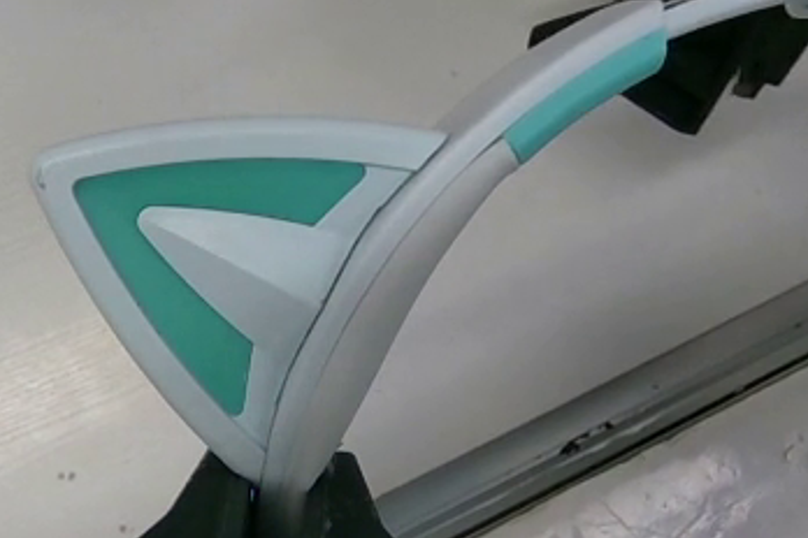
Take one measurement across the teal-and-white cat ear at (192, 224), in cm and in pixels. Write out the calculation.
Real size ≈ 3.8 cm
Edges: (55, 151), (325, 296)
Apparent size = sqrt((325 - 55)^2 + (296 - 151)^2) = 306 px
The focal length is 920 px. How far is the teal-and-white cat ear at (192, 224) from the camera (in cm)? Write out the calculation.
Distance = focal length * real size / apparent size = 920 * 3.8 / 306 = 11.4 cm
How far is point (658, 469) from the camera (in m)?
0.513
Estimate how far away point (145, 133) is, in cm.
11.5
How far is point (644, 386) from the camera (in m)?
0.522
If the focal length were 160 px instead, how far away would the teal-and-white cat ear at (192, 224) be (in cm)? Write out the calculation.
Distance = focal length * real size / apparent size = 160 * 3.8 / 306 = 2.0 cm
